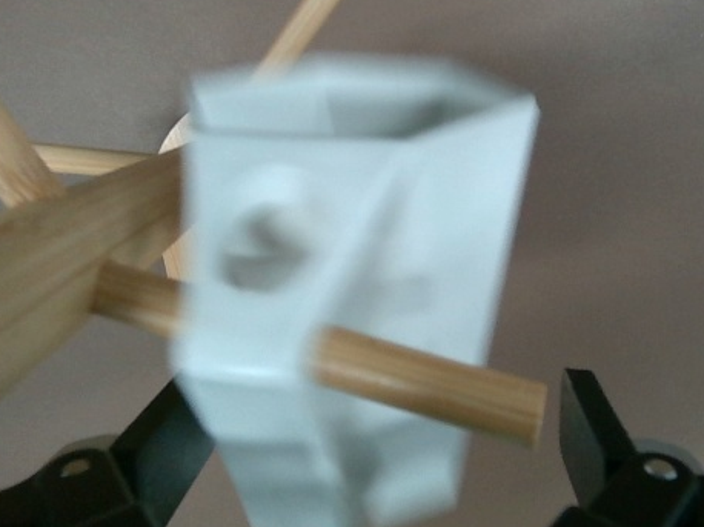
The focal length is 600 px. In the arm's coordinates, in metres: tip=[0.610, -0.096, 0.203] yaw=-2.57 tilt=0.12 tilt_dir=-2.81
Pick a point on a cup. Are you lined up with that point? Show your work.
Cup: at (349, 297)
Spot straight below the gripper: (387, 405)
Gap right in the picture ≈ -0.008 m
Gap up in the picture ≈ 0.047 m
Picture right, in the arm's axes = (cos(yaw), sin(yaw)) = (cos(-2.57), sin(-2.57)) = (-0.841, -0.541)
Picture up, in the arm's axes = (-sin(yaw), cos(yaw)) = (0.541, -0.841)
Move = gap right · picture right + gap up · picture up = -0.008 · (-0.841, -0.541) + 0.047 · (0.541, -0.841) = (0.032, -0.035) m
Goal = tip + move = (0.610, -0.096) + (0.032, -0.035) = (0.642, -0.131) m
Distance to move = √(0.032² + (-0.035)²) = 0.047 m
Lined up (within 0.02 m)? 0.047 ≥ 0.02, so no
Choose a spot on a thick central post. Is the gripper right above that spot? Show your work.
Thick central post: at (20, 275)
Spot straight below the gripper: (387, 405)
Gap right in the picture ≈ -0.054 m
Gap up in the picture ≈ 0.058 m
Picture right, in the arm's axes = (cos(yaw), sin(yaw)) = (cos(-2.57), sin(-2.57)) = (-0.841, -0.541)
Picture up, in the arm's axes = (-sin(yaw), cos(yaw)) = (0.541, -0.841)
Move = gap right · picture right + gap up · picture up = -0.054 · (-0.841, -0.541) + 0.058 · (0.541, -0.841) = (0.077, -0.020) m
Goal = tip + move = (0.610, -0.096) + (0.077, -0.020) = (0.687, -0.116) m
Distance to move = √(0.077² + (-0.020)²) = 0.080 m
Lined up (within 0.02 m)? 0.080 ≥ 0.02, so no
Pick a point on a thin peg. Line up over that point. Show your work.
Thin peg: at (391, 366)
Spot straight below the gripper: (387, 405)
Gap right in the picture ≈ -0.002 m
Gap up in the picture ≈ 0.042 m
Picture right, in the arm's axes = (cos(yaw), sin(yaw)) = (cos(-2.57), sin(-2.57)) = (-0.841, -0.541)
Picture up, in the arm's axes = (-sin(yaw), cos(yaw)) = (0.541, -0.841)
Move = gap right · picture right + gap up · picture up = -0.002 · (-0.841, -0.541) + 0.042 · (0.541, -0.841) = (0.024, -0.034) m
Goal = tip + move = (0.610, -0.096) + (0.024, -0.034) = (0.634, -0.130) m
Distance to move = √(0.024² + (-0.034)²) = 0.042 m
Lined up to begin with (within 0.02 m)? 0.042 ≥ 0.02, so no
